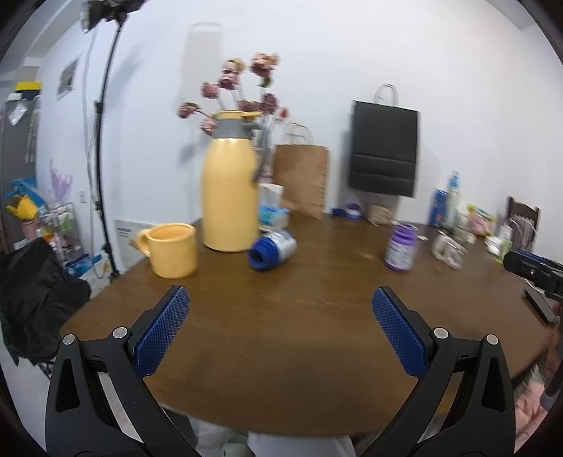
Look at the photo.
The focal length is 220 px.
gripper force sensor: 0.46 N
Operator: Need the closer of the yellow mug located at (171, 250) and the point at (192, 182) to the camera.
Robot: The yellow mug located at (171, 250).
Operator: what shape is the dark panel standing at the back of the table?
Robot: it's roughly rectangular.
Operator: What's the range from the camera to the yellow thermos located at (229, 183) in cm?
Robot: Roughly 42.7 centimetres.
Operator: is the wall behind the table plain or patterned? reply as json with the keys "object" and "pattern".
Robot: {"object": "wall", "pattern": "plain"}
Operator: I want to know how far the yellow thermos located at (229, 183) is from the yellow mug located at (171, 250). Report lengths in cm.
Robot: Roughly 17.7 centimetres.
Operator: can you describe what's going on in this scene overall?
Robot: it's a brown table in a white-walled room, with a bunch of things sitting on it, like cups, a tall jug with dried flowers above it, and a paper bag. two gripper fingers with blue pads reach in from the bottom of the view. there's more clutter off to the left, and part of a person's hand shows at the right edge.
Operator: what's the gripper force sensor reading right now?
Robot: 0.46 N
